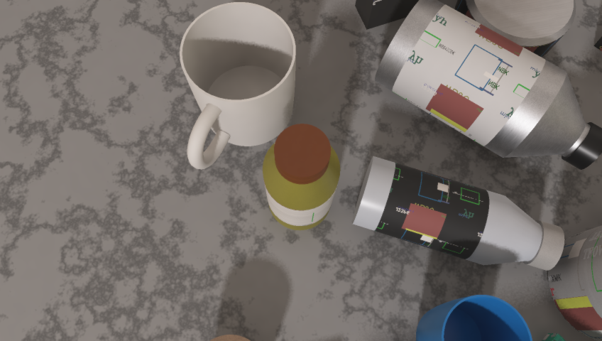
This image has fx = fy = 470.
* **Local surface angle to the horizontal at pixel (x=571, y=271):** 90 deg
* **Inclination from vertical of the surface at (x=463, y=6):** 1 deg
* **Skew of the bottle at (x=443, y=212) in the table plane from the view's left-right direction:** 18 deg
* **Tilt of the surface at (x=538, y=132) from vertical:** 32 deg
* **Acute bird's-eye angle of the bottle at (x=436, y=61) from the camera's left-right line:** 35 deg
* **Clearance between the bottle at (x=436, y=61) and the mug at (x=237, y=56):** 0.06 metres
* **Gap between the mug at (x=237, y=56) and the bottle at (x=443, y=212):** 0.07 metres
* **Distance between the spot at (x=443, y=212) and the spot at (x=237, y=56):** 0.19 metres
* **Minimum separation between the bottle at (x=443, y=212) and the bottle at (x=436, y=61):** 0.03 metres
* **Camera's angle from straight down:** 19 deg
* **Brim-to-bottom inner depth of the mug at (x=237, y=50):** 0.07 metres
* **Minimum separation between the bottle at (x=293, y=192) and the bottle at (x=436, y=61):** 0.08 metres
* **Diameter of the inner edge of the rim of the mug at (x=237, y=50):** 0.07 metres
